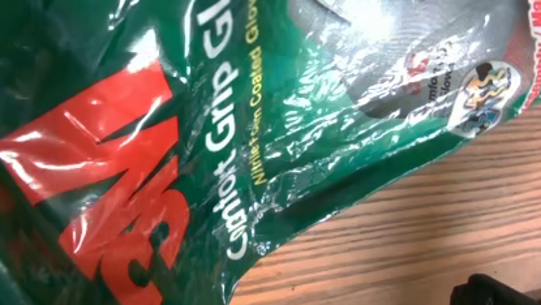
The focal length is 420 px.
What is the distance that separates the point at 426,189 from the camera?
9.25 inches

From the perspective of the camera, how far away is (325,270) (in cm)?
24.9

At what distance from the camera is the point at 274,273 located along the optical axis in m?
0.233

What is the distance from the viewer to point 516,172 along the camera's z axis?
25.7 cm

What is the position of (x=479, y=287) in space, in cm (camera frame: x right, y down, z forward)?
(4.5, 2.9, 9.2)

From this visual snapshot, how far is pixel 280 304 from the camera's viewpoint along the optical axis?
0.836 ft

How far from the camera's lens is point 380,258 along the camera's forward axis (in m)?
0.262

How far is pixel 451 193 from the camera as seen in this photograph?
9.66 inches

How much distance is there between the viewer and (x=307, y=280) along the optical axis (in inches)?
9.81

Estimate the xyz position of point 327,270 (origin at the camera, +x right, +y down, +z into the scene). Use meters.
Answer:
(0.033, 0.069, 0.250)

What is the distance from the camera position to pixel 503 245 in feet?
1.015

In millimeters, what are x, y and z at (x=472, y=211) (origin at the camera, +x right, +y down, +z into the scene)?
(127, 37, 266)
